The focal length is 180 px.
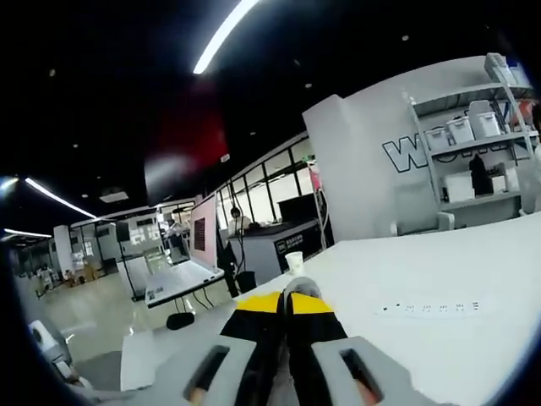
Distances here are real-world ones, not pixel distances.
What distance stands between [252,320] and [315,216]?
10.146 ft

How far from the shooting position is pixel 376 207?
228.8 centimetres

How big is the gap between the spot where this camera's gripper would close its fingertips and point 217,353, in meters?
0.088

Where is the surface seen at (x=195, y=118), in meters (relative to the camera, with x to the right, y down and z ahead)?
(-0.261, -0.282, 0.443)

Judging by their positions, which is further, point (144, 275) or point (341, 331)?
point (144, 275)

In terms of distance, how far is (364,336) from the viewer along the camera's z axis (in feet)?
0.837

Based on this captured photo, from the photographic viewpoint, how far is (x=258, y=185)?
5.043 m

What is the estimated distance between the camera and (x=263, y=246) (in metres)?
2.352

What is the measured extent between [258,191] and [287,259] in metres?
4.508

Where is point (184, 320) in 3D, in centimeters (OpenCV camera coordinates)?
(-29.2, 32.9, 40.5)

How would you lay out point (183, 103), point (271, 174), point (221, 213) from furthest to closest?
1. point (221, 213)
2. point (271, 174)
3. point (183, 103)

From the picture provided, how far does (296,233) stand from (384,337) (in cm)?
226.2

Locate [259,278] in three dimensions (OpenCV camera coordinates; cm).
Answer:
(-33.3, 102.5, 259.1)

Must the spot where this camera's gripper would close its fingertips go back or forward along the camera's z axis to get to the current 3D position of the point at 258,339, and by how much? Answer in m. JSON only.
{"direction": "back", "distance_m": 0.070}

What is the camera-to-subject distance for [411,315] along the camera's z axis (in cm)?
25.1

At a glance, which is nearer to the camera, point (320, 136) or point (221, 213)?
point (320, 136)

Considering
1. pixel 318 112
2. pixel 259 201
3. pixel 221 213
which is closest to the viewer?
pixel 318 112

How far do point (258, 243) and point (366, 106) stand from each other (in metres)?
2.597

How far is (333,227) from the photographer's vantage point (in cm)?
277.6

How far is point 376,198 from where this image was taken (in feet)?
7.449

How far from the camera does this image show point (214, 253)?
49.6 centimetres

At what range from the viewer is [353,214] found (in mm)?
2521

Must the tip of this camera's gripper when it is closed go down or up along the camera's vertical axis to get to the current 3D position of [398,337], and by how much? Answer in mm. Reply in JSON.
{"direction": "down", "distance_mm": 173}

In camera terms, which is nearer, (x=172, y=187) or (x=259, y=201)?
(x=172, y=187)

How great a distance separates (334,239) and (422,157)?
6.203ft

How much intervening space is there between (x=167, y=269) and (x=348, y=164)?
8.214 ft

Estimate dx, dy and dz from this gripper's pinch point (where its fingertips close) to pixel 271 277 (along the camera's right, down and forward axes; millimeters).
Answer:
(-150, 871, 2259)
